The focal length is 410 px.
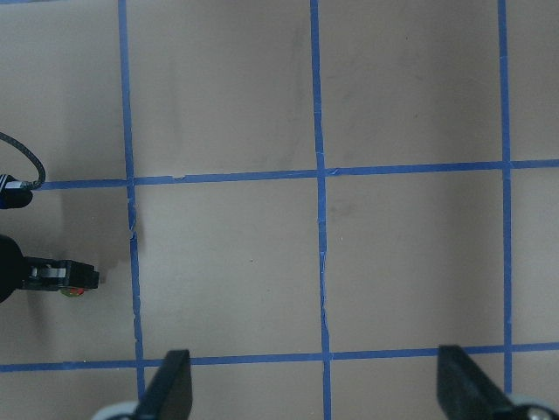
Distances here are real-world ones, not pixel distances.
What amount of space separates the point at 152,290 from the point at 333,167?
0.28m

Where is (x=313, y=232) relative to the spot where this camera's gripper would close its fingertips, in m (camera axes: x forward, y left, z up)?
(0.362, -0.029, 0.031)

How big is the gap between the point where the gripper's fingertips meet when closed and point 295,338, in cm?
38.4

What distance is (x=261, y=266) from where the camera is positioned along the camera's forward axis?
0.53 m

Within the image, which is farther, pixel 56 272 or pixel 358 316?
pixel 358 316

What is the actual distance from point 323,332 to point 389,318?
87mm

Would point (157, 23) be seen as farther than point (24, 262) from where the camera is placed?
Yes

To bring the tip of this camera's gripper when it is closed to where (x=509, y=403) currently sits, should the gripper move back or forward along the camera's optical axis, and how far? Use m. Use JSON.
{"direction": "back", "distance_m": 0.049}

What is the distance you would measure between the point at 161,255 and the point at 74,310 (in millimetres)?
135

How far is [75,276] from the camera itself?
0.45 meters

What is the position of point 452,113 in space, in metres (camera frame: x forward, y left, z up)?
(0.513, -0.217, 0.124)

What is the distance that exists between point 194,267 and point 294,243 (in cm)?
13.3

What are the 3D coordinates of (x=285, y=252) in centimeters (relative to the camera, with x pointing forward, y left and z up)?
(52.4, -0.6, -5.3)

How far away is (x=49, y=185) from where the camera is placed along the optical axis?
52.0cm

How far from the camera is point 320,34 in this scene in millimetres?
509

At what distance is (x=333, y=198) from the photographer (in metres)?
0.52

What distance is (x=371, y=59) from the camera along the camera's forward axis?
0.51m

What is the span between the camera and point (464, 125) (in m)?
0.51

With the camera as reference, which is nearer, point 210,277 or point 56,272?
point 56,272

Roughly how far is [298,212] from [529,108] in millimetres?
321

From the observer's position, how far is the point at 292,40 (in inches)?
20.05

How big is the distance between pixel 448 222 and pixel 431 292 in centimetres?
9.3

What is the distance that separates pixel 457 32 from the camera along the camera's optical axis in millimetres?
508

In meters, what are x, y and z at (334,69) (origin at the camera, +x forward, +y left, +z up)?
(0.511, -0.067, 0.178)

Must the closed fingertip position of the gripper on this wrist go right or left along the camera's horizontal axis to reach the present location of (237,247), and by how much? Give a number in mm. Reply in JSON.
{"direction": "left", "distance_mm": 68}
